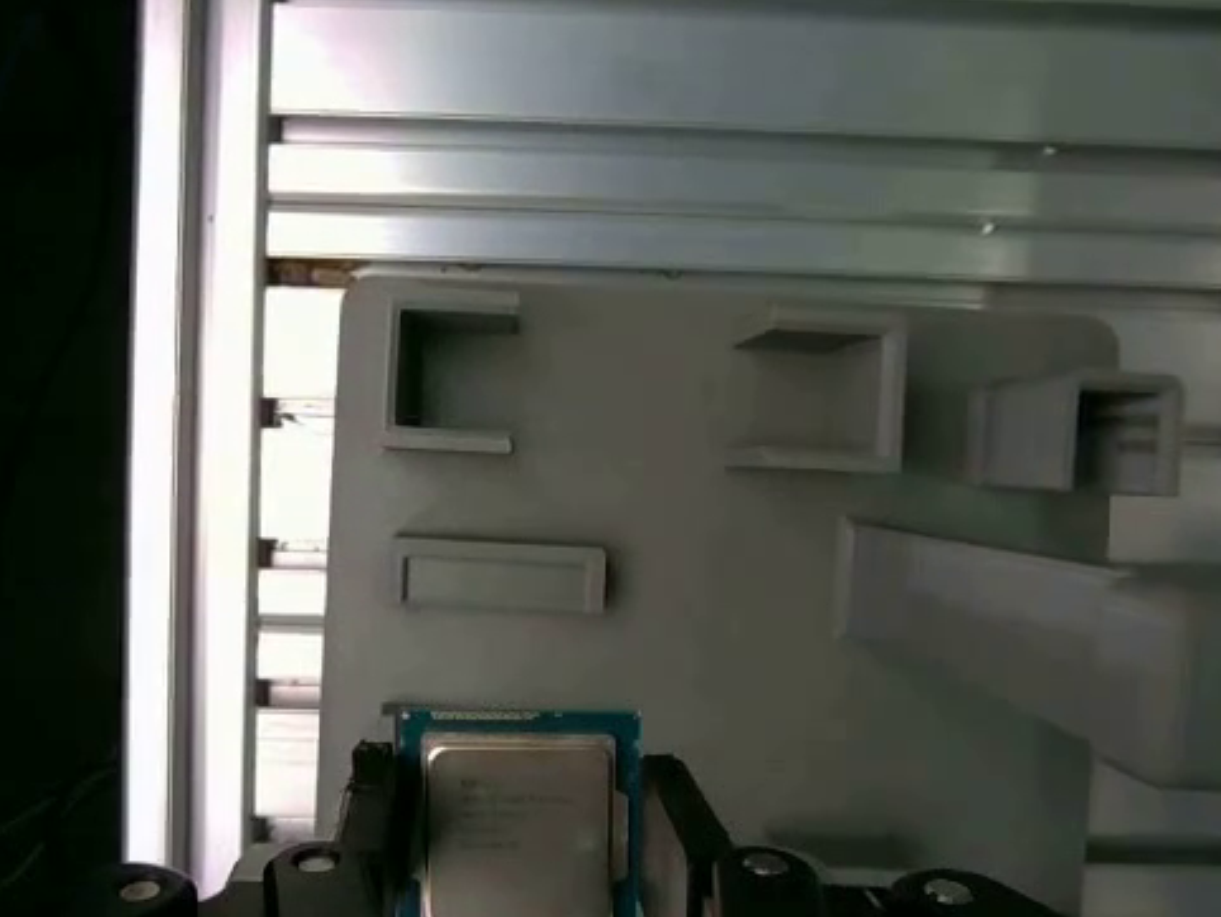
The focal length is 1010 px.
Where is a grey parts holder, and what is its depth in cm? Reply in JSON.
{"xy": [444, 335], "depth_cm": 27.7}
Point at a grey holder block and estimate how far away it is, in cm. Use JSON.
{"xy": [827, 373], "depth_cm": 27.5}
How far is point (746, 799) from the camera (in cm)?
28.1
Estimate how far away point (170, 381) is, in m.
0.283
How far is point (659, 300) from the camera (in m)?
0.277
